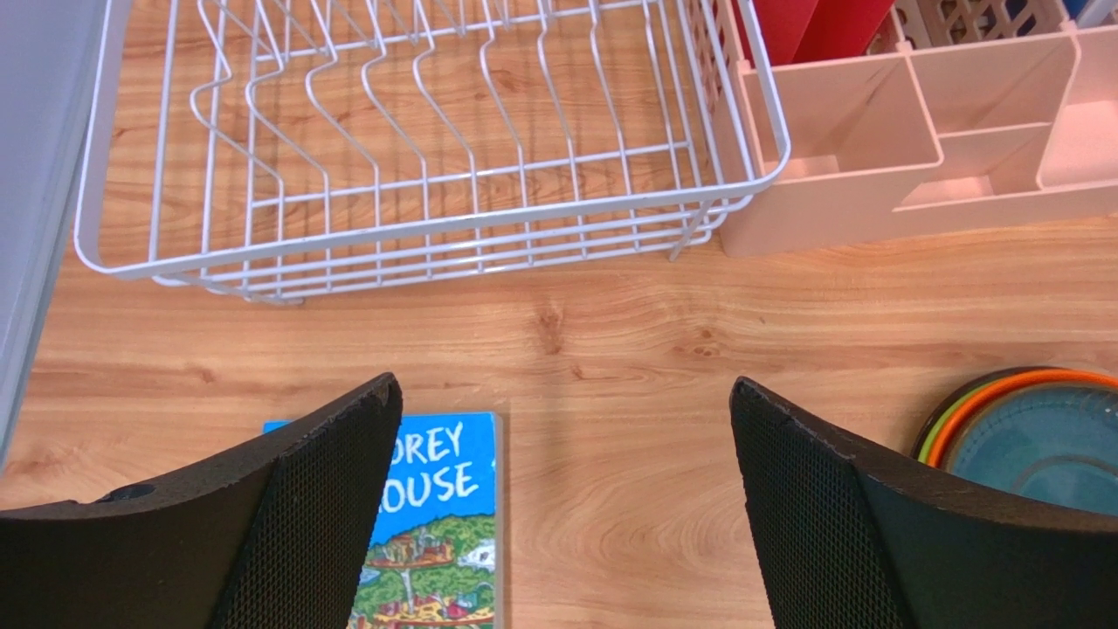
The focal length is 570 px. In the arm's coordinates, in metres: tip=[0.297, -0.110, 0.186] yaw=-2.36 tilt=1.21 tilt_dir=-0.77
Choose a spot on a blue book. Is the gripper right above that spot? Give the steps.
Blue book: pixel (440, 524)
Where the gripper would land: (583, 456)
Error right in the image ≈ -0.071 m
Error up in the image ≈ -0.036 m
Image right, in the arm's axes = (cos(yaw), sin(yaw)) = (cos(-2.36), sin(-2.36)) = (-0.710, -0.704)
Image up, in the arm's axes = (-sin(yaw), cos(yaw)) = (0.704, -0.710)
Move = error right · image right + error up · image up = -0.071 · (-0.710, -0.704) + (-0.036) · (0.704, -0.710) = (0.025, 0.076) m
New position = tip + move = (0.297, -0.110) + (0.025, 0.076) = (0.322, -0.034) m
Length of the move = √(0.025² + 0.076²) = 0.080 m
Lined up (within 0.02 m)? 0.080 ≥ 0.02, so no
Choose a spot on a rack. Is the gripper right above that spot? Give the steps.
Rack: pixel (475, 222)
Where the gripper would land: (583, 456)
Error right in the image ≈ -0.041 m
Error up in the image ≈ 0.083 m
Image right, in the arm's axes = (cos(yaw), sin(yaw)) = (cos(-2.36), sin(-2.36)) = (-0.710, -0.704)
Image up, in the arm's axes = (-sin(yaw), cos(yaw)) = (0.704, -0.710)
Move = error right · image right + error up · image up = -0.041 · (-0.710, -0.704) + 0.083 · (0.704, -0.710) = (0.088, -0.030) m
New position = tip + move = (0.297, -0.110) + (0.088, -0.030) = (0.385, -0.140) m
Length of the move = √(0.088² + (-0.030)²) = 0.093 m
Lined up (within 0.02 m)? 0.093 ≥ 0.02, so no
